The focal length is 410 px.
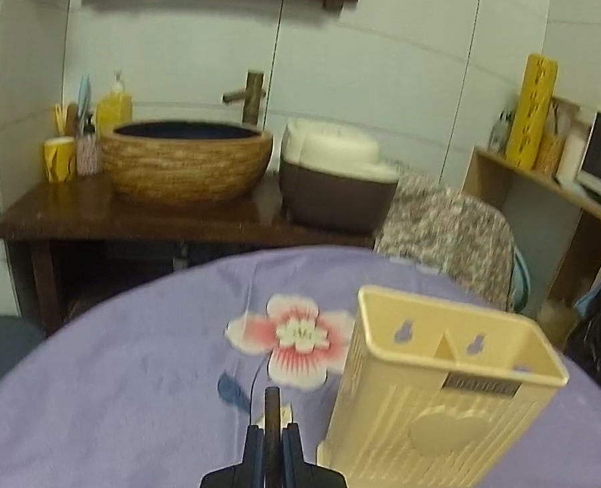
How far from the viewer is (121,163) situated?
28.86 inches

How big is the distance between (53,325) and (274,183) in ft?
2.048

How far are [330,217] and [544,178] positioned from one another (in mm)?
648

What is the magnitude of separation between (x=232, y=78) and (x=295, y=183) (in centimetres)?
49.9

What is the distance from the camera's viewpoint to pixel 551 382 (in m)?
0.208

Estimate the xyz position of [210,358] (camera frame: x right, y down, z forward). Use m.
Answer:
(-0.090, 0.113, 0.391)

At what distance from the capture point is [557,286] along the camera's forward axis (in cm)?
107.0

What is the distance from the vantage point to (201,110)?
1090mm

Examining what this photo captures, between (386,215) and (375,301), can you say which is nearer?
(375,301)

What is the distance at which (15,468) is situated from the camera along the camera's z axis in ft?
0.740

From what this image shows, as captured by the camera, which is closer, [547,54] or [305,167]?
[305,167]

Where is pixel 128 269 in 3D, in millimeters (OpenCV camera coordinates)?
(-471, 56, 1058)

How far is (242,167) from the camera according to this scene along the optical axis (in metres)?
0.799

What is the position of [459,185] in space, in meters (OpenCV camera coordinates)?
(0.540, -0.219, 1.324)

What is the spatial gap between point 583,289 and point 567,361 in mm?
686

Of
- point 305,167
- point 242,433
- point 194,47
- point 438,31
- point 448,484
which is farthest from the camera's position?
point 438,31

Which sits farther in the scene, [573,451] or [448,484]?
[573,451]

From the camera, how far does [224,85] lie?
1074 millimetres

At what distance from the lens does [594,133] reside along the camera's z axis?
87.1 cm

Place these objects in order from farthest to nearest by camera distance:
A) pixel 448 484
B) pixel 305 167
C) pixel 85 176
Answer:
pixel 85 176
pixel 305 167
pixel 448 484

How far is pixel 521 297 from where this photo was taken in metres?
1.102

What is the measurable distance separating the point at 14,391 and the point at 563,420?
1.976ft

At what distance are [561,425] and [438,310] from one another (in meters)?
0.287
